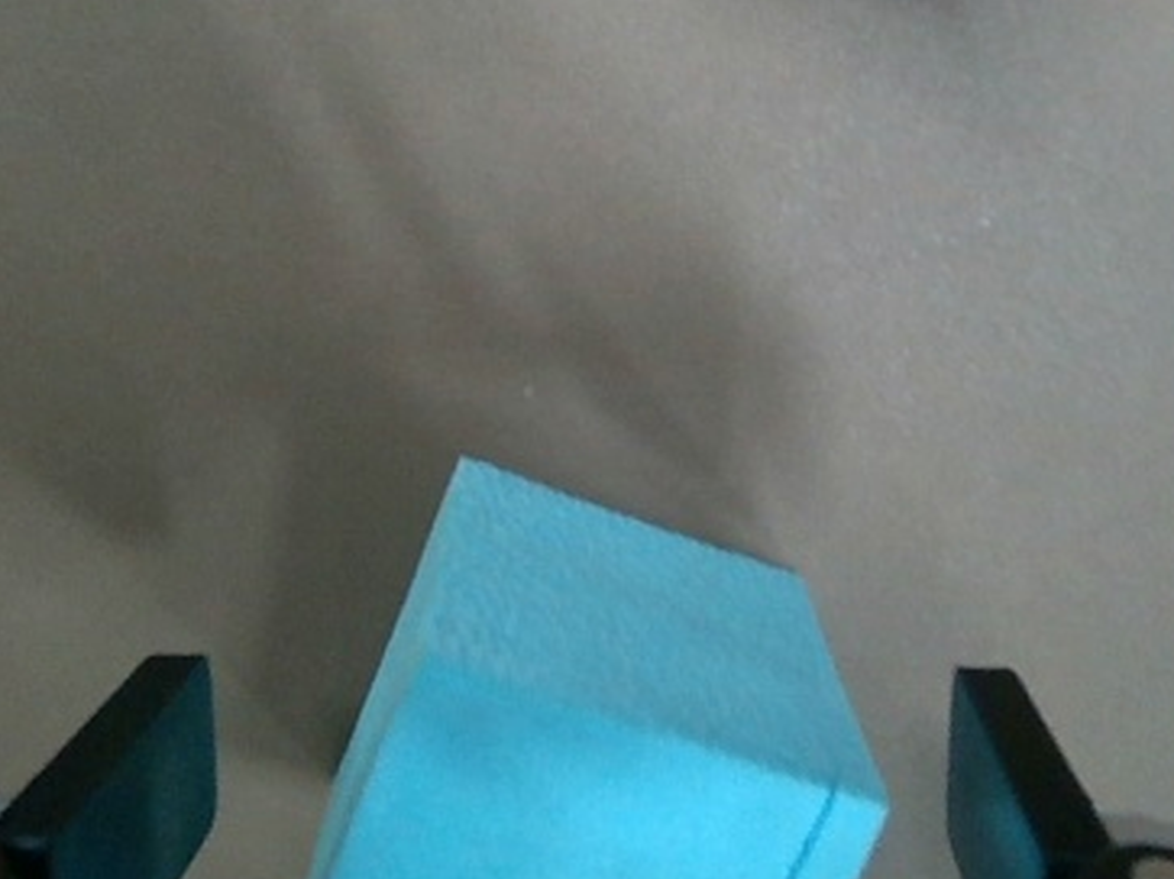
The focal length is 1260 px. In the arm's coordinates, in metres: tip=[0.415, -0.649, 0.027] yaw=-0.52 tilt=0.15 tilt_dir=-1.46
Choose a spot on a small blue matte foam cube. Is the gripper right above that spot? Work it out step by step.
Small blue matte foam cube: at (606, 806)
Spot straight below the gripper: (584, 729)
Error right in the image ≈ 0.002 m
Error up in the image ≈ 0.011 m, after correcting for the viewing angle (in raw pixels, the point is below the landing spot)
Image right, in the arm's axes = (cos(yaw), sin(yaw)) = (cos(-0.52), sin(-0.52)) = (0.868, -0.497)
Image up, in the arm's axes = (-sin(yaw), cos(yaw)) = (0.497, 0.868)
Move = error right × image right + error up × image up = 0.002 × (0.868, -0.497) + 0.011 × (0.497, 0.868) = (0.007, 0.009) m
Target = tip + move = (0.415, -0.649) + (0.007, 0.009) = (0.422, -0.640) m
Length of the move = √(0.007² + 0.009²) = 0.011 m
Lined up (within 0.02 m)? 0.011 < 0.02, so yes
